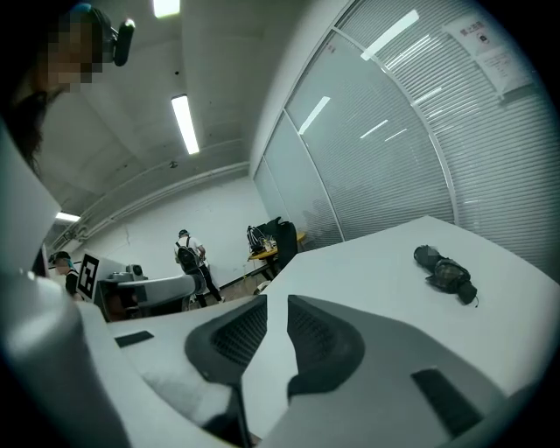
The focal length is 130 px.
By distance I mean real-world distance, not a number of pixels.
distance from the spot at pixel [161, 171] to the spot at pixel [162, 247] is roughly 1.73 m
From the viewpoint of this photo, the spot at pixel [159, 212] is 2.50 m away.
The real-world distance between the spot at pixel [270, 121] and the spot at pixel [222, 251] is approximately 2.76 m.
From the lens, the spot at pixel [287, 175] is about 1.89 m away.
The spot at pixel [162, 247] is at a depth of 2.47 m.
From where the picture was taken, the spot at pixel [161, 171] is about 2.26 m away.
Of the two, the spot at pixel [222, 251] and the spot at pixel [270, 121], the one nearest the camera is the spot at pixel [270, 121].
